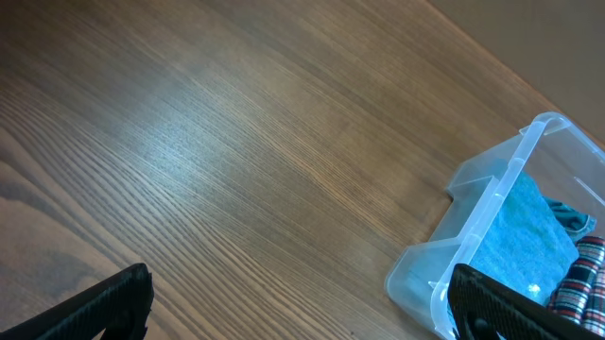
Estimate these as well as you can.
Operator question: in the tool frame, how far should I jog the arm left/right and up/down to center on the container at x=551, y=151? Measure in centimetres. Right: 29.5cm and down: 6.6cm
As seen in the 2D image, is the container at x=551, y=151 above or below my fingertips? Above
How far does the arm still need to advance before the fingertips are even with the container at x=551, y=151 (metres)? About 0.264m
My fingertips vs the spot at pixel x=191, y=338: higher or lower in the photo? Higher
